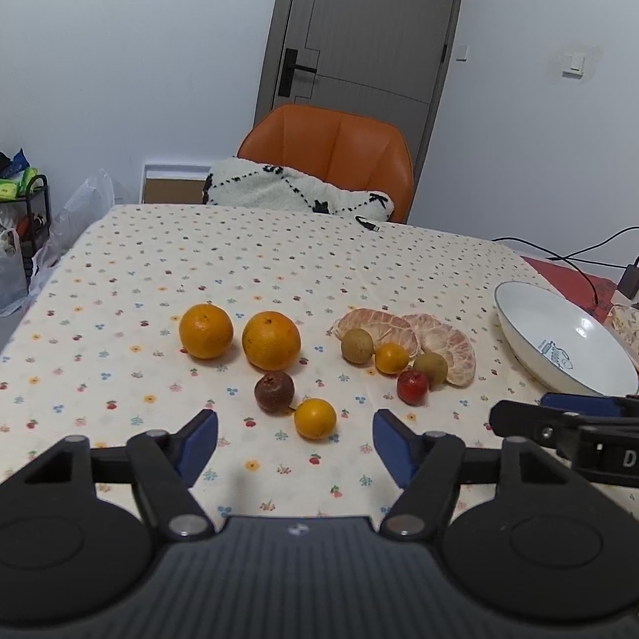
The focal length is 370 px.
The small orange citrus fruit at pixel 391,356 — how wide is it in reality, in metres?
0.027 m.
Estimate depth: the red fruit at pixel 413,383.
(a) 0.110 m (b) 0.250 m (c) 0.166 m
b
If I'm looking through this camera, how far away is the small orange citrus fruit at pixel 391,356?
(a) 0.271 m (b) 0.188 m (c) 0.392 m
a
